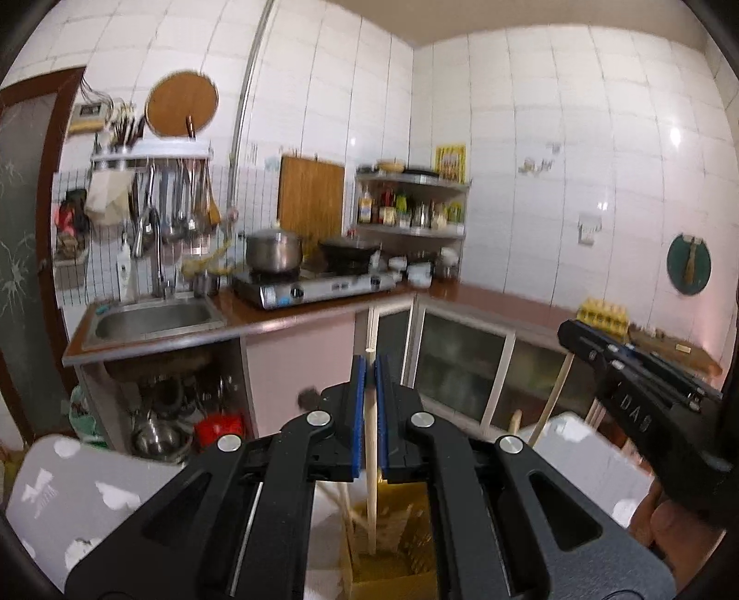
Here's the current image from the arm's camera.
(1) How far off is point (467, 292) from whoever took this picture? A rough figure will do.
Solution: 1.58 meters
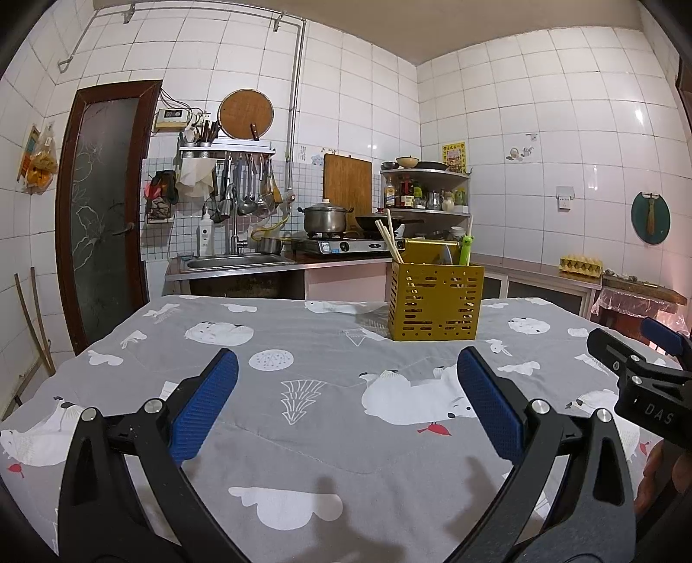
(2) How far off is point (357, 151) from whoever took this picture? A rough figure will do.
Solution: 1.94 meters
